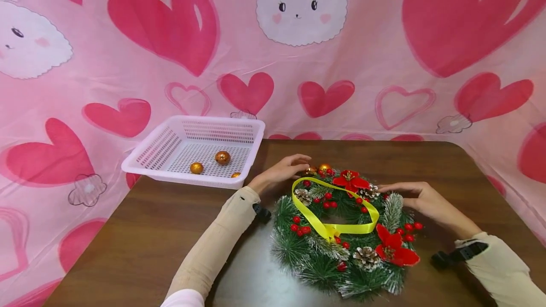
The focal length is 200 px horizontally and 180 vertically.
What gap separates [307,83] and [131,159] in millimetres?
527

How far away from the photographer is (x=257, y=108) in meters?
0.60

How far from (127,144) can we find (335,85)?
0.64 metres

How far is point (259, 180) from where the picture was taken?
44.9cm

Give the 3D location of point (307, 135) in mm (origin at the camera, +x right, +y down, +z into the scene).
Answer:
(116, -67, 674)

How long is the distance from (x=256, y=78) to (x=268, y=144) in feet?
0.85

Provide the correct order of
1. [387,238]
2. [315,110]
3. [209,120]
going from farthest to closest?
[209,120], [315,110], [387,238]

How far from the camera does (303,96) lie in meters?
0.55

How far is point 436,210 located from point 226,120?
588mm

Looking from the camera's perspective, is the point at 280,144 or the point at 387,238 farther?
the point at 280,144

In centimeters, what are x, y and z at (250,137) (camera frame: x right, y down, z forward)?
(-7.8, -5.5, 66.4)

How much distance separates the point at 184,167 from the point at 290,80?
1.408ft

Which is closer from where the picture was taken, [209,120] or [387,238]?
[387,238]

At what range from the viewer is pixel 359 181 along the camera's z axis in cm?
46.7

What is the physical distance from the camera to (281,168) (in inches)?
18.69

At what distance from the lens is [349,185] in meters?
0.47

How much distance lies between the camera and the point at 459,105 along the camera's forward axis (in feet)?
1.75

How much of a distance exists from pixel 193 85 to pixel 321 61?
1.215 ft

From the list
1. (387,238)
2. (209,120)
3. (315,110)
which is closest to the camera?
(387,238)

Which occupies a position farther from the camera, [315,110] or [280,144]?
[280,144]

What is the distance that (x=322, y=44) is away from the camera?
43.1 cm

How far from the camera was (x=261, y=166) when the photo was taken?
0.61 metres

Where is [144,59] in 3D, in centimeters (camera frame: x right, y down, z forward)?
(-32.0, -25.8, 49.2)
